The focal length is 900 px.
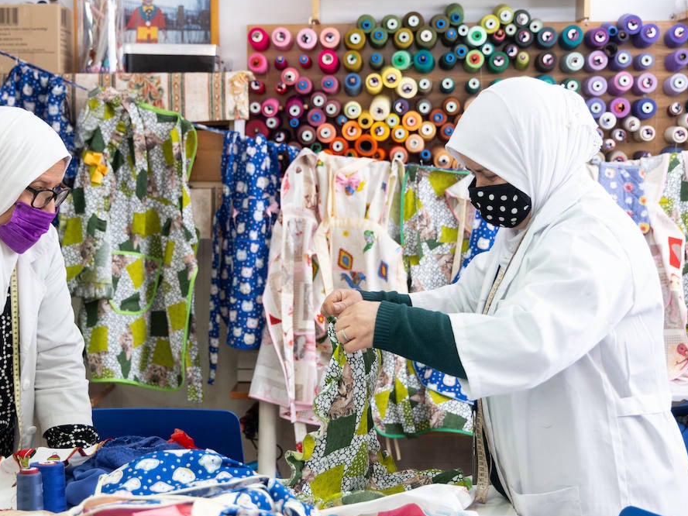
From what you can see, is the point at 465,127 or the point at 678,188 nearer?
the point at 465,127

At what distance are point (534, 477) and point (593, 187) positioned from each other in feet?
2.09

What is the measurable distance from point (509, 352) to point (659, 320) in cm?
42

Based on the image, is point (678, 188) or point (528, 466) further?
point (678, 188)

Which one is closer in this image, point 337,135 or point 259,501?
point 259,501

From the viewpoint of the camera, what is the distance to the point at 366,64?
3.82m

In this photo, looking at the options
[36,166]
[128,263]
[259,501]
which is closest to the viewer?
[259,501]

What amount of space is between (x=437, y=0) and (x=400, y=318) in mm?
2423

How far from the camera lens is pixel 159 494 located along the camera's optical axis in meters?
1.41

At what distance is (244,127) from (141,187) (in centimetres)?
50

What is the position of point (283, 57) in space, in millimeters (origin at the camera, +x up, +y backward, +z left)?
(833, -3759, 251)

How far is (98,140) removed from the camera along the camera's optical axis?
3.43 metres

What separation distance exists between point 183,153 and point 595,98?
5.57 feet

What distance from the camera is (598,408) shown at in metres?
1.87

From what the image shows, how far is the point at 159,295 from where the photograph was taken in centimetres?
358

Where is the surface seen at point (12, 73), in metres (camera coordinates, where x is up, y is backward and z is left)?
(0.72, -3.45, 1.29)

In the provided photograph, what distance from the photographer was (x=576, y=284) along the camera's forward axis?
1.78m

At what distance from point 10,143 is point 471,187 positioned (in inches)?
42.7

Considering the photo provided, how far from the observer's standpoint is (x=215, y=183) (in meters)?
3.67

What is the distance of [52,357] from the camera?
231cm

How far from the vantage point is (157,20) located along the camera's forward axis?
3818mm

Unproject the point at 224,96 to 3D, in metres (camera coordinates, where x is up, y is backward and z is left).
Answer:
(0.64, -3.57, 0.48)

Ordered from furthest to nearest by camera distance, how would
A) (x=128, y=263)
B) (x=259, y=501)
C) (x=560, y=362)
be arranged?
(x=128, y=263)
(x=560, y=362)
(x=259, y=501)
